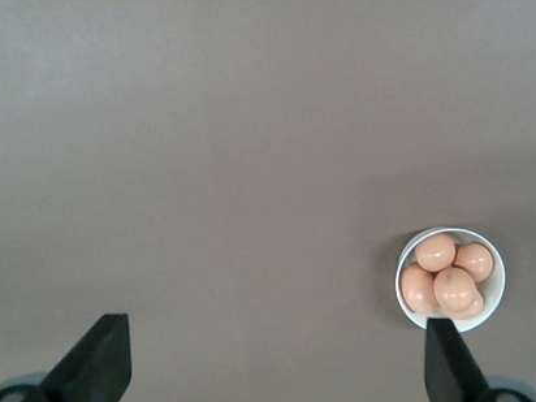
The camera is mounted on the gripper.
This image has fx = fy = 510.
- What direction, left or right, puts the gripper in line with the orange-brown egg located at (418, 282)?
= right
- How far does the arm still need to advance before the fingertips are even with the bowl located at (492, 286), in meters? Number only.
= 0.357
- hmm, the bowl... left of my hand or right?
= right
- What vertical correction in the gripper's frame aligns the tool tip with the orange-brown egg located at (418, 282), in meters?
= down by 0.128
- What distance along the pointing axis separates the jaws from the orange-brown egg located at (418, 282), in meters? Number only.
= 0.355
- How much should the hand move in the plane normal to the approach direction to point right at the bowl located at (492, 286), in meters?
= right by 0.203 / down by 0.134
